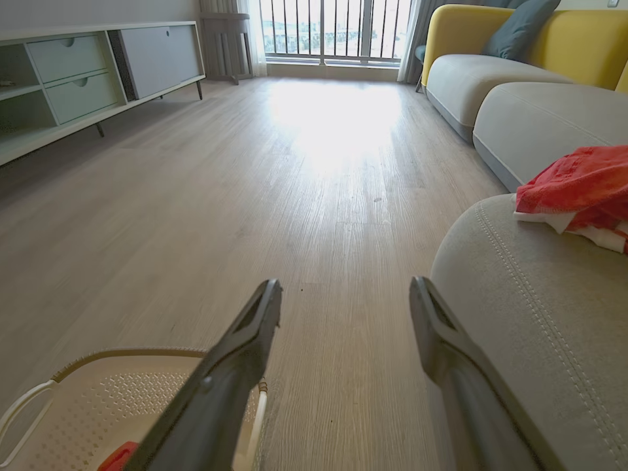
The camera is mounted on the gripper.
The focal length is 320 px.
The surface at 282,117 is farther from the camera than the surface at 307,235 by 1145 mm.
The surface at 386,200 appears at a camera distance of 1170 mm.
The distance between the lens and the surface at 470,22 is 2300 mm.
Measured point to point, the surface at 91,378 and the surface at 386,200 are 966 mm apart.
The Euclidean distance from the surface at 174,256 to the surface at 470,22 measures 2652 mm.
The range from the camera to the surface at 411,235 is 982 mm.
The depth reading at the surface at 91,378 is 462 mm.
